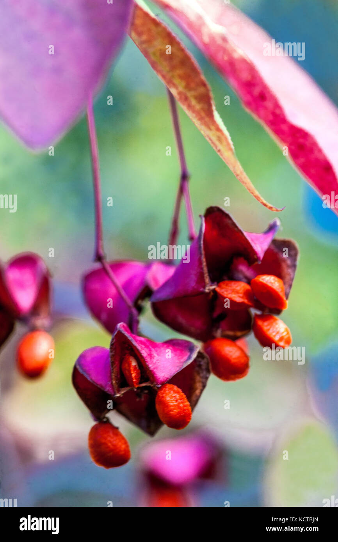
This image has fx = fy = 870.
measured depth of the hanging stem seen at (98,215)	11.5 centimeters
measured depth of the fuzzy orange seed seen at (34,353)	12.0 centimeters
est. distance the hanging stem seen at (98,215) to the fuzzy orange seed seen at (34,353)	2.2 centimeters
